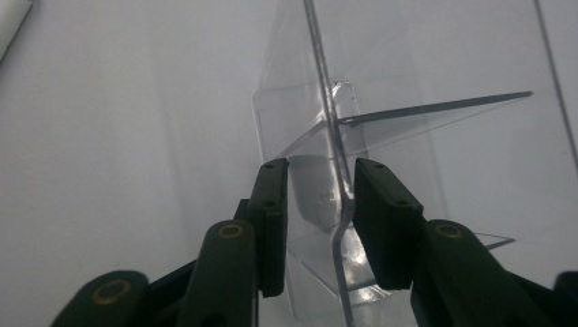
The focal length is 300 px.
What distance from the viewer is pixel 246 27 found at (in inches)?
6.60

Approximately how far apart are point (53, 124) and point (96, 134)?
18 millimetres

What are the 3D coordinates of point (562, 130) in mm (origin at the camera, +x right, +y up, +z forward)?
(202, 25, 218)

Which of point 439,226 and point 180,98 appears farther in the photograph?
point 180,98

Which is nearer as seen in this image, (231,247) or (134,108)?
(231,247)

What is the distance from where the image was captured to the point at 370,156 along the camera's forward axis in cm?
17.6

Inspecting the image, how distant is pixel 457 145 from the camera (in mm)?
194

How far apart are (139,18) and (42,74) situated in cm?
5.3

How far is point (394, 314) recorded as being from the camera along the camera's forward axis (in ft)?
0.562

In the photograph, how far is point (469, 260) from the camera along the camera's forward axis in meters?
0.060

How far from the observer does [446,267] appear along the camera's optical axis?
58 mm

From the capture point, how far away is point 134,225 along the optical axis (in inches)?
5.62

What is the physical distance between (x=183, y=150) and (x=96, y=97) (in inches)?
1.92

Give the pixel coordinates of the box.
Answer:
(327, 123)

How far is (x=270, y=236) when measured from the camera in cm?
7.0

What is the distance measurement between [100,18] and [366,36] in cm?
14.9

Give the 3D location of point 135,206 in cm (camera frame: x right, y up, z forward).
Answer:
(-7.5, -2.1, 14.4)

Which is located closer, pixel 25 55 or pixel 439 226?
pixel 439 226
